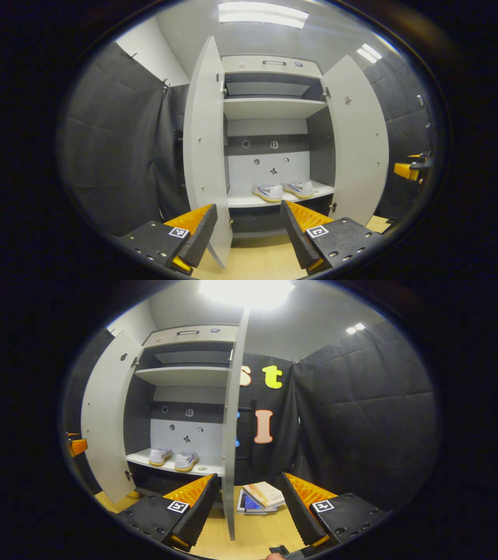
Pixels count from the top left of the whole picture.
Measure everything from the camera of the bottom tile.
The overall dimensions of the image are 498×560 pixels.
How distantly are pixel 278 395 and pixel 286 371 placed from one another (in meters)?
0.308

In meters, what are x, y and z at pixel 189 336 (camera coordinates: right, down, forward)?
(-0.280, -0.455, 0.387)

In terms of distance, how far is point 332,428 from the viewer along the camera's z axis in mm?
650

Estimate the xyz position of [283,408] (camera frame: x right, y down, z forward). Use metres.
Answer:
(0.294, -0.142, 1.042)

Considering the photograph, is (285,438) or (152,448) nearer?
(152,448)

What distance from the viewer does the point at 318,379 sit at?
75.6cm

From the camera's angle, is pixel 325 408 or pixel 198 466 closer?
pixel 198 466

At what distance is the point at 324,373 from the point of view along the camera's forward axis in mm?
693

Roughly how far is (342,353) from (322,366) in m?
0.212

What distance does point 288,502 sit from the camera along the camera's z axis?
0.097 meters

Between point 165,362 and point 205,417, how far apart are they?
0.492 metres

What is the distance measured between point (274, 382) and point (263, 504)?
1.044m

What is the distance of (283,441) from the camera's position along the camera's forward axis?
3.326ft

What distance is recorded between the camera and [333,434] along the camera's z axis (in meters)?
0.639

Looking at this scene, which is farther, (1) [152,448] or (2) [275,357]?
(2) [275,357]

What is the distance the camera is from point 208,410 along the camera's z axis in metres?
0.626

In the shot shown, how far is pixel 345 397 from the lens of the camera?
1.796 ft
